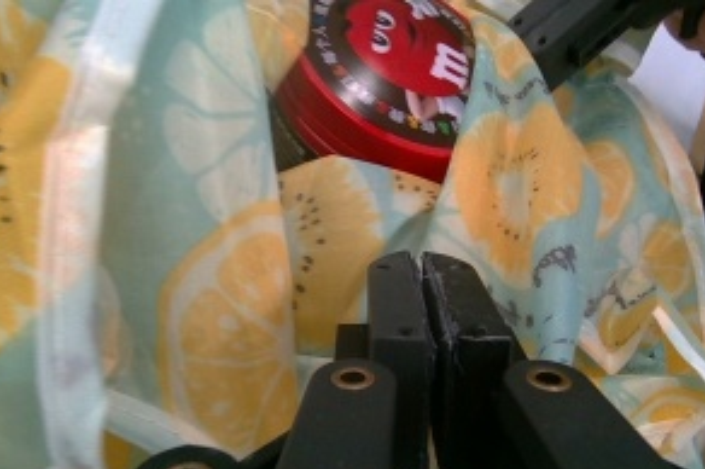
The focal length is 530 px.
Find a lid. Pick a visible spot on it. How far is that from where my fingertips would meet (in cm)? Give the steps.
Where the fingertips would meet: at (409, 325), depth ≈ 11.4 cm
Lid: at (392, 64), depth ≈ 12.5 cm
Ahead = object depth − fingertip depth = 12.5 − 11.4 = 1.1 cm
Right of the fingertips ≈ -0.3 cm
Down from the fingertips ≈ -6.1 cm
Distance = √(ahead² + right² + down²) = √(1.1² + (-0.3)² + (-6.1)²) = 6.2 cm
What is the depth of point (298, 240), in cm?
10.2
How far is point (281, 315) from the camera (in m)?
0.095
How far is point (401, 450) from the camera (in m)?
0.080
